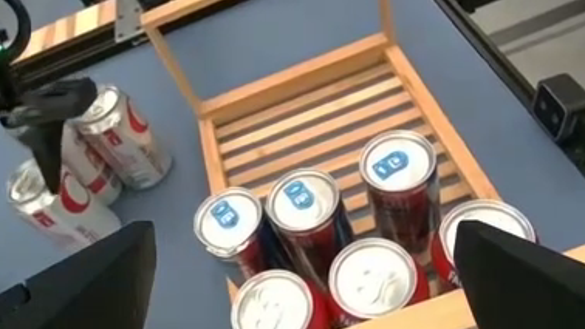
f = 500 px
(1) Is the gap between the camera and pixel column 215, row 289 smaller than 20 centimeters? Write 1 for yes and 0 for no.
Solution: 0
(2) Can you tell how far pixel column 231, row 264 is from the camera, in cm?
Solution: 36.5 centimeters
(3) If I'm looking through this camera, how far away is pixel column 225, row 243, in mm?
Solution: 350 millimeters
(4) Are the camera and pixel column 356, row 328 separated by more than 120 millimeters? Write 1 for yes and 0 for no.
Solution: 1
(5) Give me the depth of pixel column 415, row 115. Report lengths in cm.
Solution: 55.5 centimeters
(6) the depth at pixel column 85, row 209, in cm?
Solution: 52.4 centimeters
